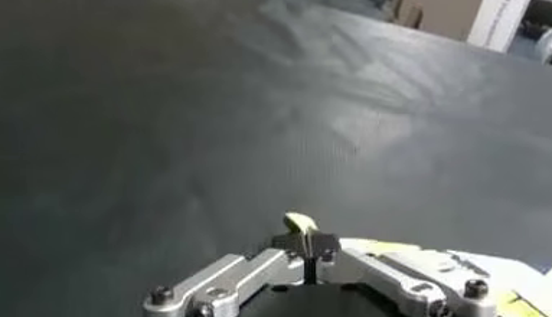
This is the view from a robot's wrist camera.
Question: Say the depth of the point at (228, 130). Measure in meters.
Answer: 0.301 m.

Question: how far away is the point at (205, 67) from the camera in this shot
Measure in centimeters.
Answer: 36.0 cm.

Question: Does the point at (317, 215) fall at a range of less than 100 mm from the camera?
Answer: No.

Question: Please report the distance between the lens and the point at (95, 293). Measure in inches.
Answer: 7.6 in.

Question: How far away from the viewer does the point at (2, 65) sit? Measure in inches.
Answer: 12.1 in.

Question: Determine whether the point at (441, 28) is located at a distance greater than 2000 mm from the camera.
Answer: No.

